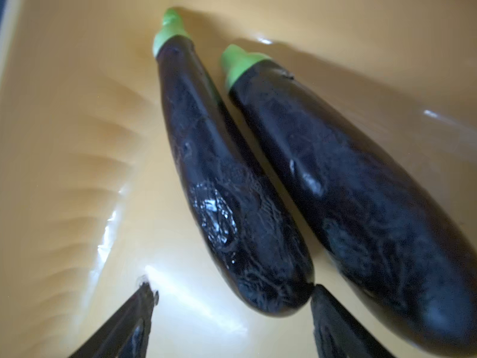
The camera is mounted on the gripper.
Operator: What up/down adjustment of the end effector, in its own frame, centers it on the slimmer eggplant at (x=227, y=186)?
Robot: 5.1 centimetres up
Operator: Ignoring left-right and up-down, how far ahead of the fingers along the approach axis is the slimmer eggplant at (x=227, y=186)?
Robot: about 0.7 centimetres
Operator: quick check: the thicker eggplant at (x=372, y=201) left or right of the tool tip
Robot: right
